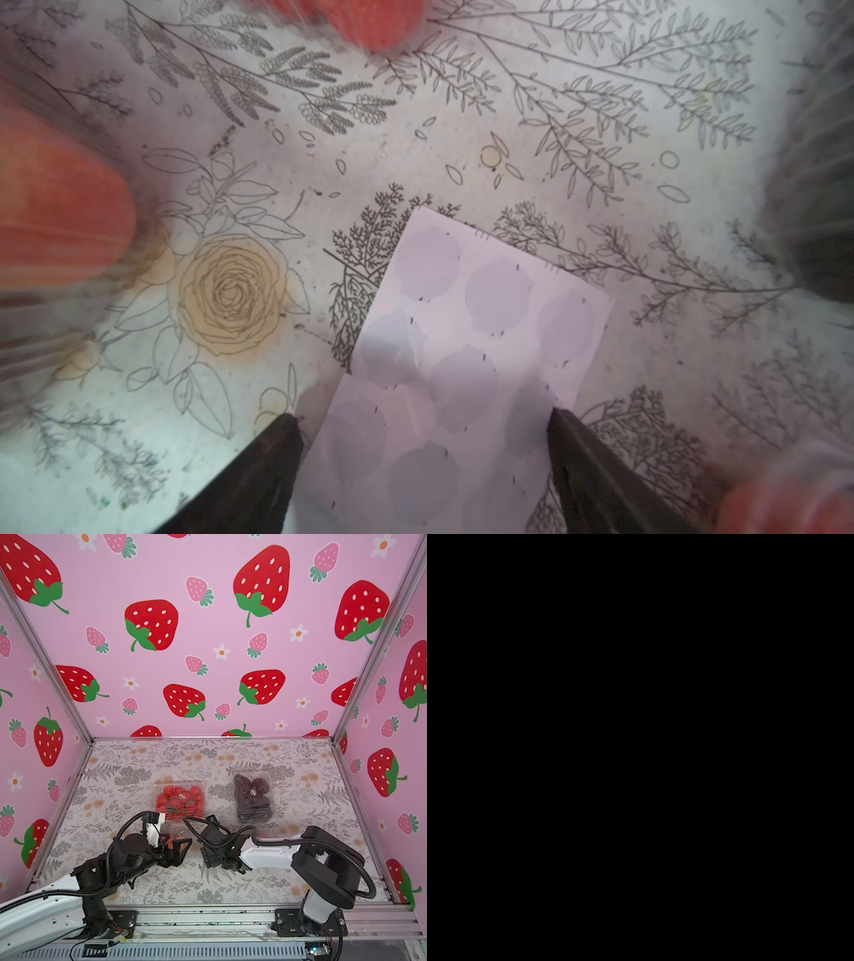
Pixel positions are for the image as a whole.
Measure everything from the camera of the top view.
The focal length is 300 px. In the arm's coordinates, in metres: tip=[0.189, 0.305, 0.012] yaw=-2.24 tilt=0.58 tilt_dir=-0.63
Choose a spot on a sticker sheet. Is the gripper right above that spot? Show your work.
Sticker sheet: at (460, 346)
Spot straight below the gripper: (424, 425)
Offset right in the picture ≈ 0.012 m
Offset up in the picture ≈ 0.025 m
Picture right, in the arm's axes = (cos(yaw), sin(yaw)) = (cos(-2.24), sin(-2.24)) = (-0.620, -0.784)
Picture up, in the arm's axes = (-sin(yaw), cos(yaw)) = (0.784, -0.620)
Move = offset right × picture right + offset up × picture up = 0.012 × (-0.620, -0.784) + 0.025 × (0.784, -0.620) = (0.012, -0.025) m
Target = tip + move = (0.189, 0.305) + (0.012, -0.025) = (0.201, 0.280) m
Distance to move = √(0.012² + (-0.025)²) = 0.028 m
Lined up (within 0.02 m)? 0.028 ≥ 0.02, so no
